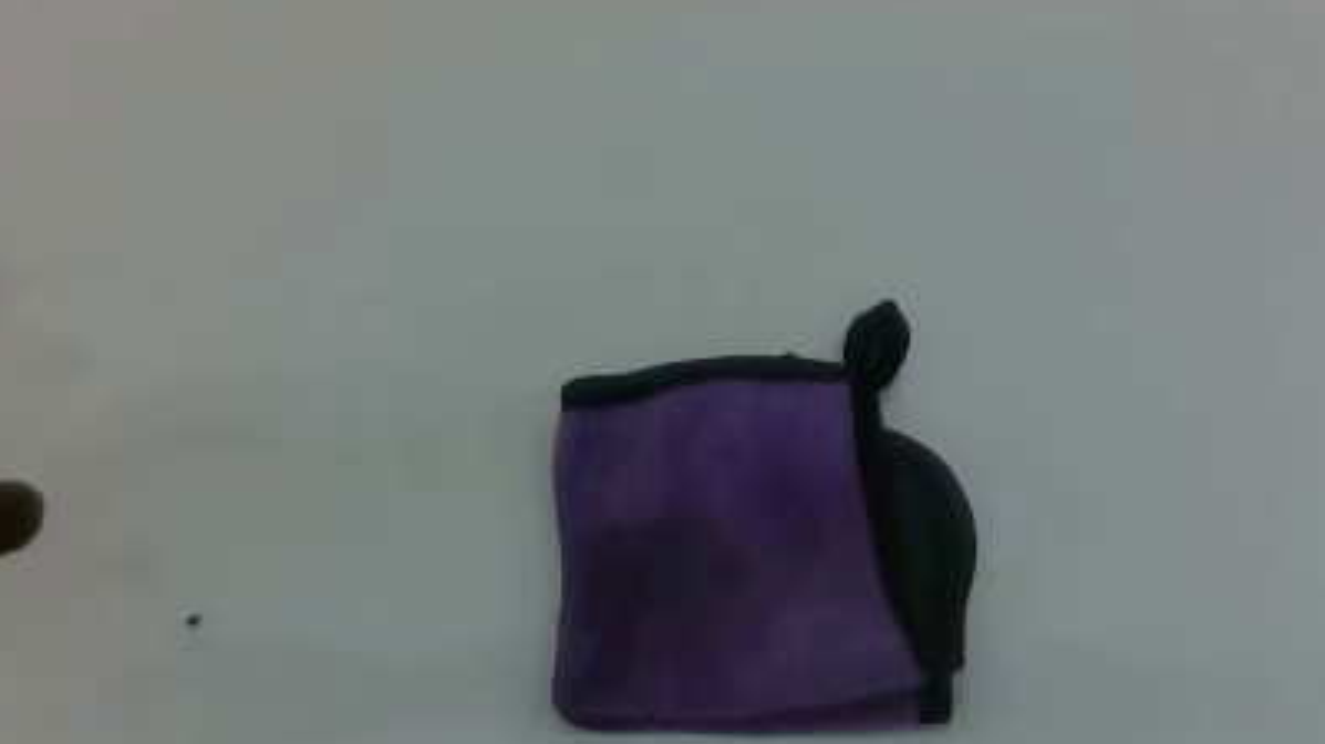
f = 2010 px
Does the purple rag measure less than 30 cm from side to side? Yes
From this vantage point, how far off is the purple rag, in centimetres? Digits only. 57.8
